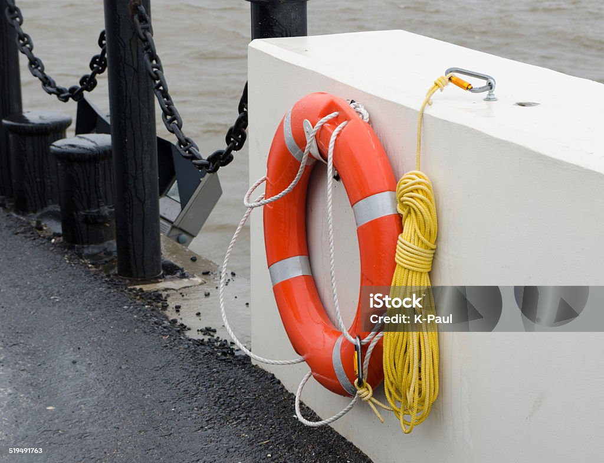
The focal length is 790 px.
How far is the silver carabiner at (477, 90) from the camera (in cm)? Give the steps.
Opposite edges: (445, 71), (496, 98)
Physical size: about 15.2 cm
Size in the image = sqrt((496 - 445)^2 + (98 - 71)^2) = 58 px
Distance = focal length * physical size / size in the image = 790 * 15.2 / 58 = 207.0 cm
